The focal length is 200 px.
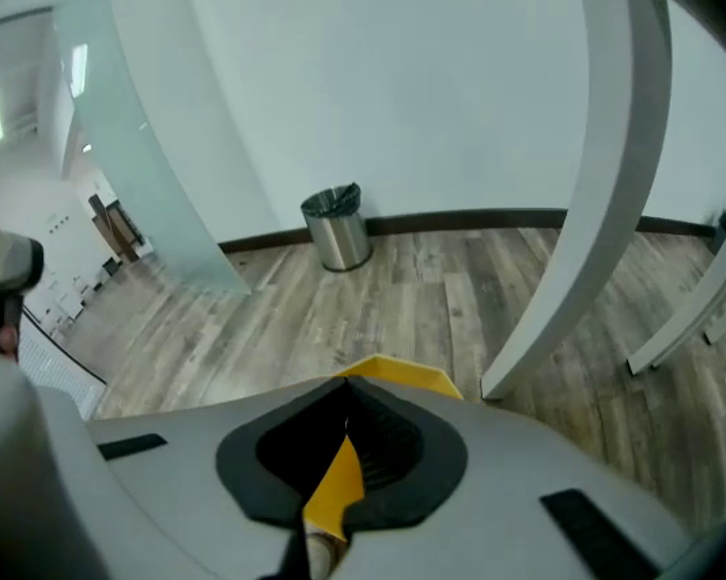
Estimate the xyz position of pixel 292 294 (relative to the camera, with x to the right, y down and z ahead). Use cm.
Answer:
(-29.8, 2.0, 84.2)

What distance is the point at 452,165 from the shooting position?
70.0 cm

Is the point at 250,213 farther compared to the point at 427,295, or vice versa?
the point at 250,213

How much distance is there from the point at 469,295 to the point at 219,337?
39.02 inches

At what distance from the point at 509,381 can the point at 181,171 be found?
1.723m

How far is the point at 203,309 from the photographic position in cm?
90.1

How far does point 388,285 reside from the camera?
0.765 meters

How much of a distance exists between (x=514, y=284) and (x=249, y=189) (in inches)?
50.23

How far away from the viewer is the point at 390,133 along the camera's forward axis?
65.3 centimetres

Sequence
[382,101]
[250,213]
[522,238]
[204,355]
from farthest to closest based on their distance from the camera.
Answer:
[250,213] → [522,238] → [204,355] → [382,101]

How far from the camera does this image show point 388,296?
28.72 inches

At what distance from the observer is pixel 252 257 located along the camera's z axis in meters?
1.142

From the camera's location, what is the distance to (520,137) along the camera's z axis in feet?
1.814

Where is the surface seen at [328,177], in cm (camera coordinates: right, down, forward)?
(-15.1, -50.2, 82.3)

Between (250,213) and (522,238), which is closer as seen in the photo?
(522,238)

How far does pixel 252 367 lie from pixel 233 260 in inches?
33.75

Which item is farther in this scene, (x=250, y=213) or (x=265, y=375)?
(x=250, y=213)

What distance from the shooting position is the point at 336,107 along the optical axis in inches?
23.64

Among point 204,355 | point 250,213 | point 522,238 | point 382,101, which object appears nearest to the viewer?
point 382,101

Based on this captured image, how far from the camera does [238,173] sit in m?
0.848

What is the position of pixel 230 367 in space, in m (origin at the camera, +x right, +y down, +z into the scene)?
(-0.476, 0.291, 0.642)

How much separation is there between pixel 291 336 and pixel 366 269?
0.398 metres

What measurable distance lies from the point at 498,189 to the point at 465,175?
16.1 centimetres
